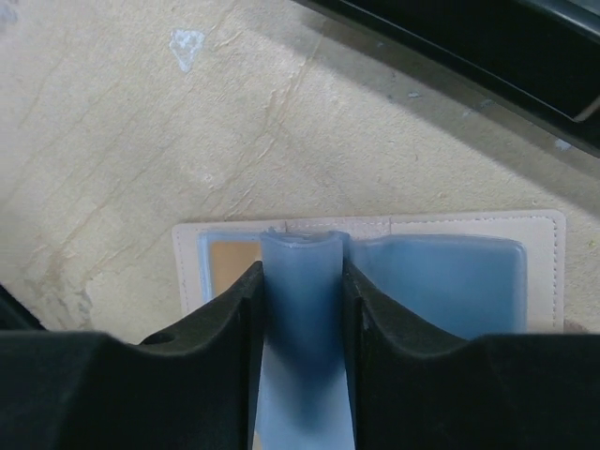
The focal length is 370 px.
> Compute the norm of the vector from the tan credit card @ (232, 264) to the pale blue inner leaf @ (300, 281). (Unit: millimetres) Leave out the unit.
48
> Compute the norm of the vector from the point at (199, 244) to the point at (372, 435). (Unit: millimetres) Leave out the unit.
116
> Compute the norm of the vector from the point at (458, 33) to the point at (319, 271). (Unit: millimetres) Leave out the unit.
82
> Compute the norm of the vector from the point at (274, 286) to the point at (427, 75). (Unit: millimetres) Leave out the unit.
92
